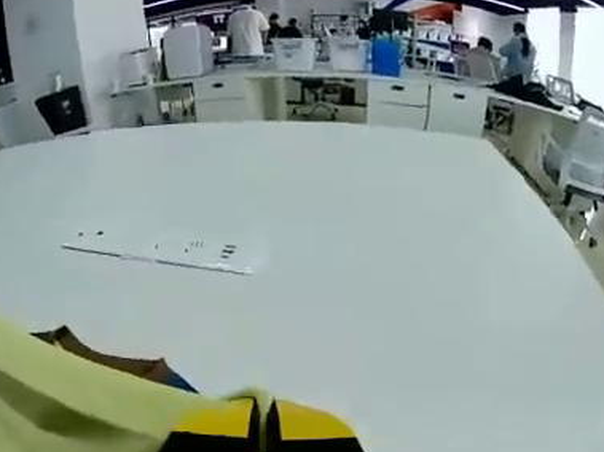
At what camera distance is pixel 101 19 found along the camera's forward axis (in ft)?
6.775

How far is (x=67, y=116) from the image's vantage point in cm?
203.6

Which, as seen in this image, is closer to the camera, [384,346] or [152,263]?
[384,346]

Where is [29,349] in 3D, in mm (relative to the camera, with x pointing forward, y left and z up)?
(124, 141, -64)

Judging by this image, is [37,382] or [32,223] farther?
[32,223]

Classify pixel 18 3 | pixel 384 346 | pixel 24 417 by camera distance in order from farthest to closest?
pixel 18 3 > pixel 384 346 > pixel 24 417

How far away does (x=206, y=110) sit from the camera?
2155 mm

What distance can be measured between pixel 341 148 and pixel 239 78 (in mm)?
1678

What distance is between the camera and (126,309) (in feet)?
0.951

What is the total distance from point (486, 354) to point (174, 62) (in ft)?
7.898

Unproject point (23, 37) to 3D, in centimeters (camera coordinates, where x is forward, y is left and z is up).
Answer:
(182.8, 234.6, 174.5)

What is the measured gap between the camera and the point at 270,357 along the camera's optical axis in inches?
9.91

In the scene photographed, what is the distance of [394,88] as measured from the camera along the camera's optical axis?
1898mm

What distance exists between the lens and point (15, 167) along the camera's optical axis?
758 mm

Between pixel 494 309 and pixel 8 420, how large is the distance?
438 millimetres

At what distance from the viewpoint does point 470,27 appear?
4569mm

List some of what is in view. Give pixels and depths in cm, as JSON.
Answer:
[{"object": "yellow garment", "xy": [21, 425], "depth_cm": 14.6}]

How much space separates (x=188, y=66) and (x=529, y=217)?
2239mm
